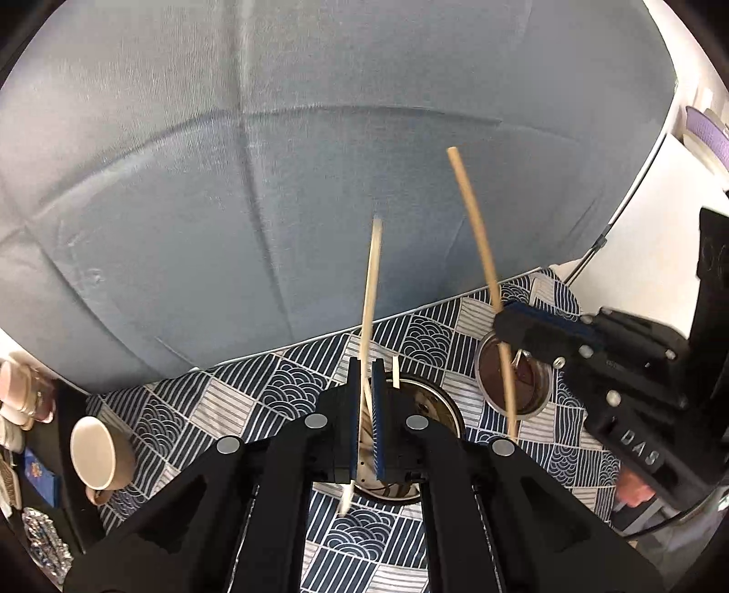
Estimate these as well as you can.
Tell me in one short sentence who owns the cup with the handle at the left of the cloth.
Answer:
I can't tell from the photo who owns that cup.
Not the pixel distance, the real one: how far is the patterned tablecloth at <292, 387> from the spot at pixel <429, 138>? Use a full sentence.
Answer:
The segment joining the patterned tablecloth at <292, 387> and the spot at pixel <429, 138> has a length of 33.0cm.
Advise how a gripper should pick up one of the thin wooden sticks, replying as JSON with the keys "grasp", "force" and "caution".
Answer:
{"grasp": "close the jaws across the stick's narrow width, near its middle", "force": "light but firm enough to stop it from slipping or rotating", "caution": "avoid bending it or knocking the nearby metal containers"}
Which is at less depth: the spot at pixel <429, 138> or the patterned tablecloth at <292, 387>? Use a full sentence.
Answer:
Measured from the camera, the closer of the spot at pixel <429, 138> and the patterned tablecloth at <292, 387> is the spot at pixel <429, 138>.
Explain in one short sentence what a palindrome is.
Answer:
A palindrome is a word or phrase that reads the same forwards and backwards, such as "level".
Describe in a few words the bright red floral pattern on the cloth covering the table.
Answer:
It's not red floral, but dark blue-and-white geometric.
